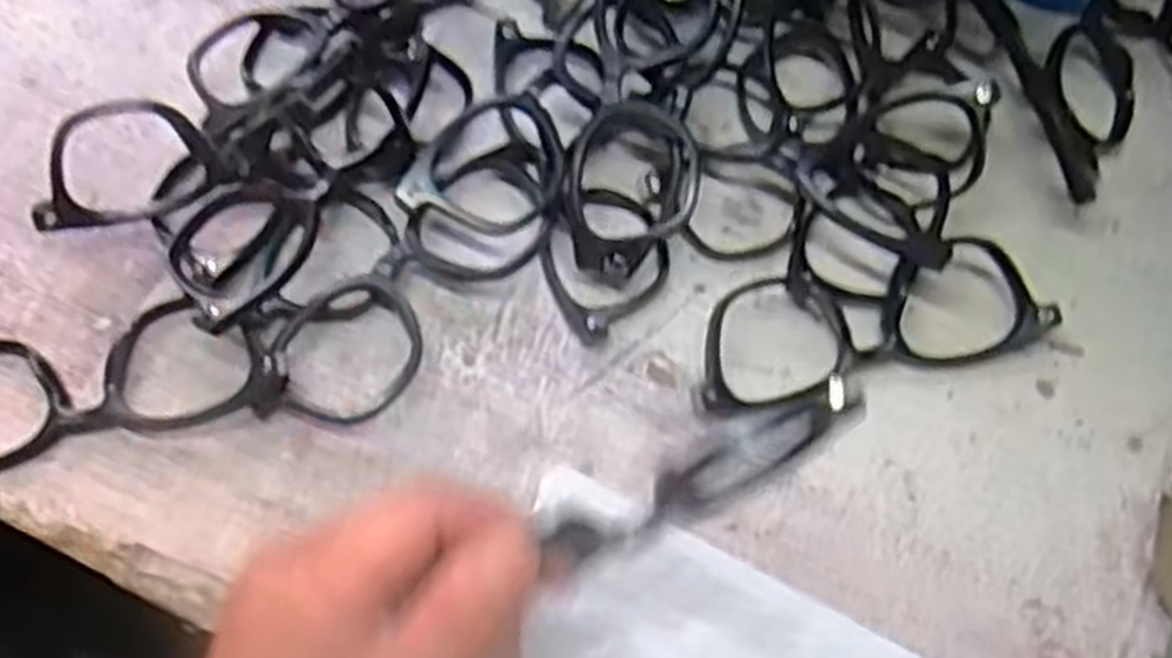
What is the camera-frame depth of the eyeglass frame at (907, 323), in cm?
40.0
